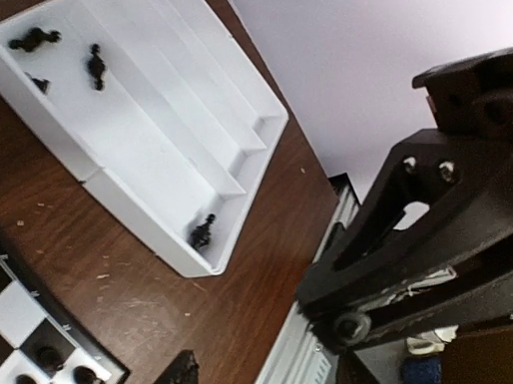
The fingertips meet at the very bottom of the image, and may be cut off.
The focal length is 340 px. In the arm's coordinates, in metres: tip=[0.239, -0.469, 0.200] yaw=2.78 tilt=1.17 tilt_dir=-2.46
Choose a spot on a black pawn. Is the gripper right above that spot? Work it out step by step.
Black pawn: at (97, 68)
Spot straight below the gripper: (78, 345)
Offset right in the picture: about -0.047 m (measured parallel to the ground, though from here the point appears right of the landing spot)
Offset up in the picture: about 0.225 m
Picture right, in the arm's axes = (cos(yaw), sin(yaw)) = (cos(2.78), sin(2.78)) = (-0.935, 0.354)
Picture up, in the arm's axes = (-sin(yaw), cos(yaw)) = (-0.354, -0.935)
Move = offset right * picture right + offset up * picture up = -0.047 * (-0.935, 0.354) + 0.225 * (-0.354, -0.935) = (-0.036, -0.227) m
Goal = tip + move = (0.239, -0.469) + (-0.036, -0.227) = (0.203, -0.696) m
Length of the move = sqrt((-0.036)^2 + (-0.227)^2) = 0.230 m
Lined up (within 0.02 m)? 0.230 >= 0.02, so no
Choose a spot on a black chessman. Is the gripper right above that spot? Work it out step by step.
Black chessman: at (37, 36)
Spot straight below the gripper: (78, 345)
Offset right in the picture: about -0.110 m
Offset up in the picture: about 0.216 m
Picture right, in the arm's axes = (cos(yaw), sin(yaw)) = (cos(2.78), sin(2.78)) = (-0.935, 0.354)
Picture up, in the arm's axes = (-sin(yaw), cos(yaw)) = (-0.354, -0.935)
Move = offset right * picture right + offset up * picture up = -0.110 * (-0.935, 0.354) + 0.216 * (-0.354, -0.935) = (0.026, -0.241) m
Goal = tip + move = (0.239, -0.469) + (0.026, -0.241) = (0.265, -0.710) m
Length of the move = sqrt(0.026^2 + (-0.241)^2) = 0.242 m
Lined up (within 0.02 m)? 0.242 >= 0.02, so no
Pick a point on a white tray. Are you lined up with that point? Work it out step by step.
White tray: at (170, 148)
Spot straight below the gripper: (78, 345)
Offset right in the picture: about 0.056 m
Offset up in the picture: about 0.197 m
Picture right, in the arm's axes = (cos(yaw), sin(yaw)) = (cos(2.78), sin(2.78)) = (-0.935, 0.354)
Picture up, in the arm's axes = (-sin(yaw), cos(yaw)) = (-0.354, -0.935)
Move = offset right * picture right + offset up * picture up = 0.056 * (-0.935, 0.354) + 0.197 * (-0.354, -0.935) = (-0.122, -0.164) m
Goal = tip + move = (0.239, -0.469) + (-0.122, -0.164) = (0.117, -0.633) m
Length of the move = sqrt((-0.122)^2 + (-0.164)^2) = 0.204 m
Lined up (within 0.02 m)? 0.204 >= 0.02, so no
